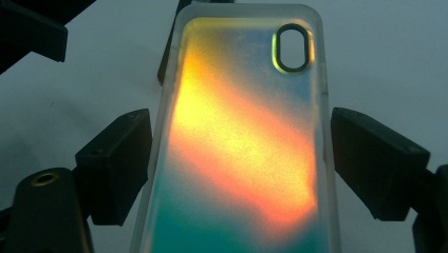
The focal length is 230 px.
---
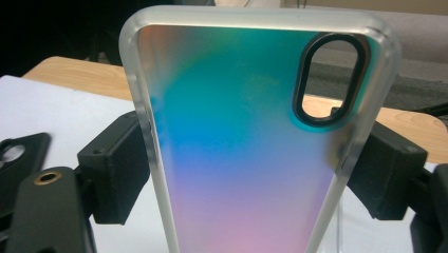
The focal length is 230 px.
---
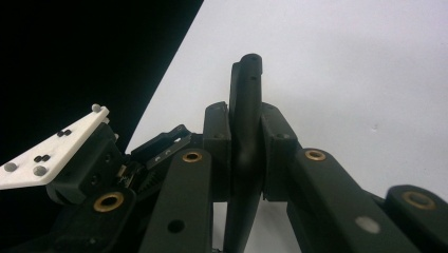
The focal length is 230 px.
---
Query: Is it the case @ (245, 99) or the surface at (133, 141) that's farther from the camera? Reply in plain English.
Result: The surface at (133, 141) is further.
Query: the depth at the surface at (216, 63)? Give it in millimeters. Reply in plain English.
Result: Somewhere near 377 mm.
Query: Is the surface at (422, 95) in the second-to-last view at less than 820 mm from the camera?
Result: no
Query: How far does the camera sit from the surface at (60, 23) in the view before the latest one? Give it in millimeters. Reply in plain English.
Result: Depth: 1187 mm.
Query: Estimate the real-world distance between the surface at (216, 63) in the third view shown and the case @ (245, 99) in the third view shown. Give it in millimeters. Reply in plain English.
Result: The distance is about 290 mm.
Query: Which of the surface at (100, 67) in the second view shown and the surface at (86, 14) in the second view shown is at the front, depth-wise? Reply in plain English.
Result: The surface at (100, 67) in the second view shown, by the look of it.
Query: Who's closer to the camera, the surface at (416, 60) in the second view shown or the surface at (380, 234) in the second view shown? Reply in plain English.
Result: Closer: the surface at (380, 234) in the second view shown
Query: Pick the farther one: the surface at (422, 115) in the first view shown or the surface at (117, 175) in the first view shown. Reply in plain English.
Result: That's the surface at (422, 115) in the first view shown.
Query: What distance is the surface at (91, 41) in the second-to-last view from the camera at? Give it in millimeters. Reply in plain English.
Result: Depth: 1365 mm.
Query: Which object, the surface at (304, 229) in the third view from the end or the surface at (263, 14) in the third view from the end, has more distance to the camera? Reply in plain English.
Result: The surface at (263, 14) in the third view from the end sits farther back.
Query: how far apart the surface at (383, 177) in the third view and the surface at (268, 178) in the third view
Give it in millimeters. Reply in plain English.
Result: It comes to 146 mm.
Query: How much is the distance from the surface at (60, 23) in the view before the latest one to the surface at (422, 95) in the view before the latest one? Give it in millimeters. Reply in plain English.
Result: About 1958 mm, straight-line.
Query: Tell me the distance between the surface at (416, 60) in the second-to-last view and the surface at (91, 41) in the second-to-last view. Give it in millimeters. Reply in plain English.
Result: My estimate is 1973 mm.
